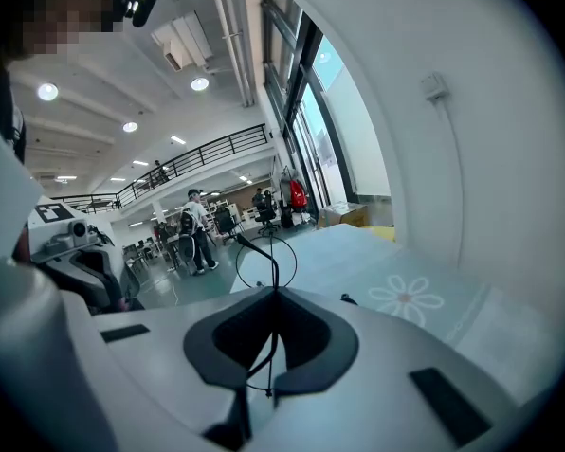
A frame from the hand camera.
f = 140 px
The depth of the spot at pixel <251, 161> is 4.43 m.
The camera sees the spot at pixel <201, 155> at a depth of 4.21 m.
Comparing how far the spot at pixel <405, 183> and the spot at pixel <172, 288> are from the camera, the nearer is the spot at pixel <405, 183>.
Of the two, the spot at pixel <327, 231> and the spot at pixel <315, 146>, the farther is the spot at pixel <315, 146>.
Seen from the camera, the spot at pixel <358, 196> lies at a depth of 1.56 m.
